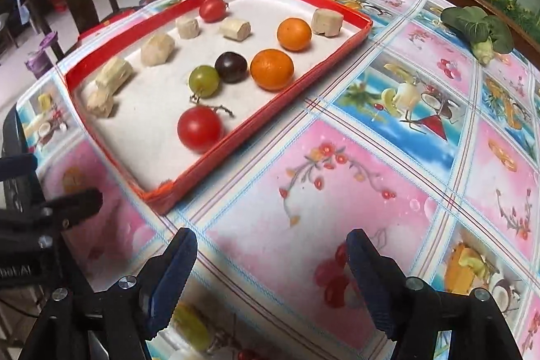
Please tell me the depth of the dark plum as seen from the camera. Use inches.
7.8 inches.

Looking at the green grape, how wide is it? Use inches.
1.0 inches.

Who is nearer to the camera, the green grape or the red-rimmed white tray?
The red-rimmed white tray.

